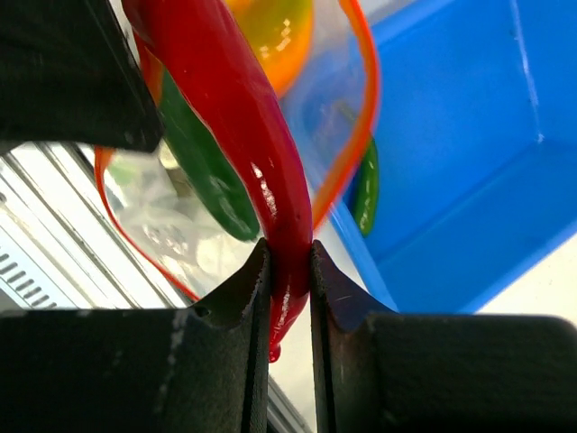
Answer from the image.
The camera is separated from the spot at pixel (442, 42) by 43.1 centimeters.
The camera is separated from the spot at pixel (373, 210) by 42.0 centimeters.
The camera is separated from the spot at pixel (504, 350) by 3.1 centimeters.
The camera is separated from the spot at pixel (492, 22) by 44.4 centimeters.
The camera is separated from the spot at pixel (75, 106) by 10.9 centimeters.
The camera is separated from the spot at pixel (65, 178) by 33.9 centimeters.
